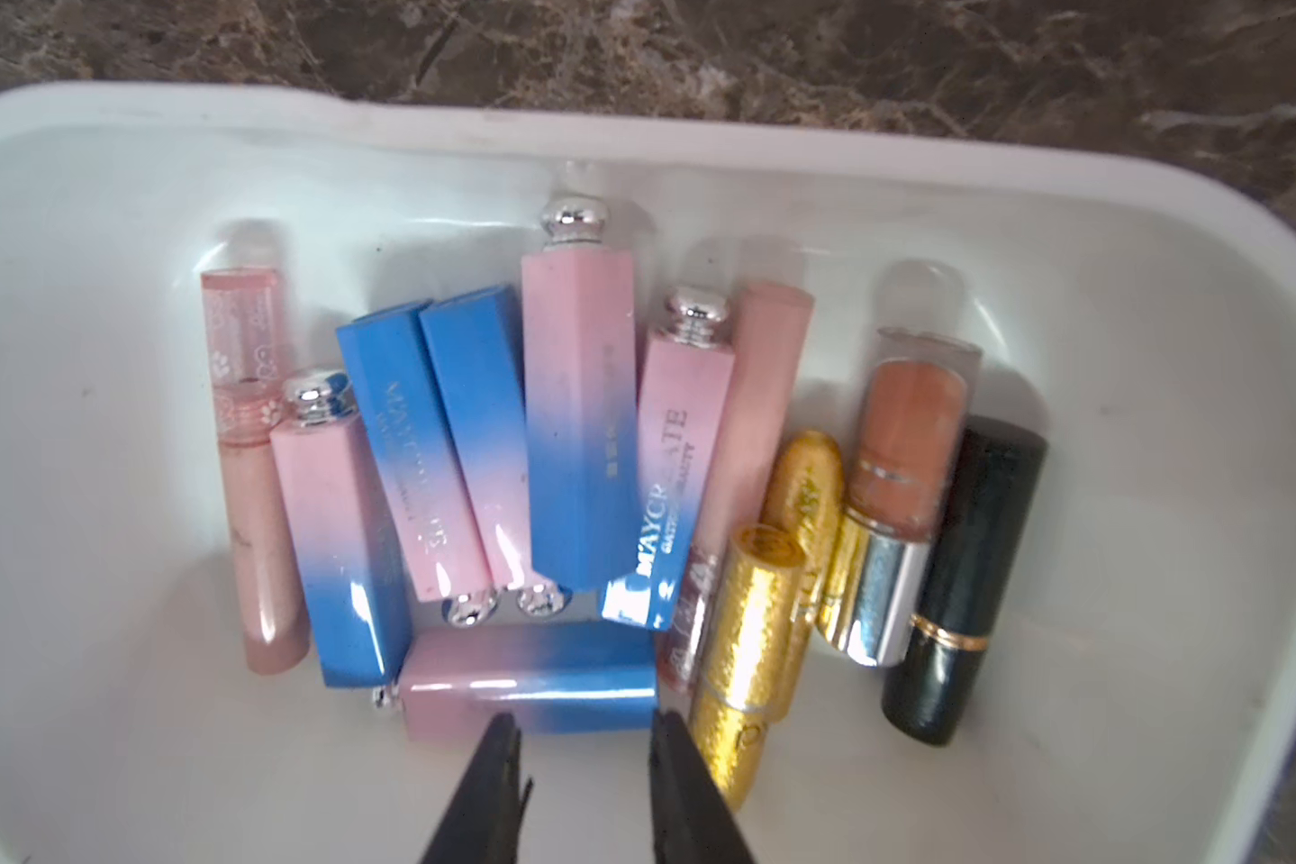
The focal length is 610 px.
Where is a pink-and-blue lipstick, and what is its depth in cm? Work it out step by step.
Position in the image: (530, 684)
Opposite edges: (397, 685), (654, 671)
Span in pixels = √((654 - 397)² + (685 - 671)²) = 257 px
Real span ≈ 6.9 cm
Distance from the camera = focal length · real span / span in pixels = 610 · 6.9 / 257 = 16.4 cm
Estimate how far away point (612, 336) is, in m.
0.135
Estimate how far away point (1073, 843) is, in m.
0.128
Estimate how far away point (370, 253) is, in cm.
15.7
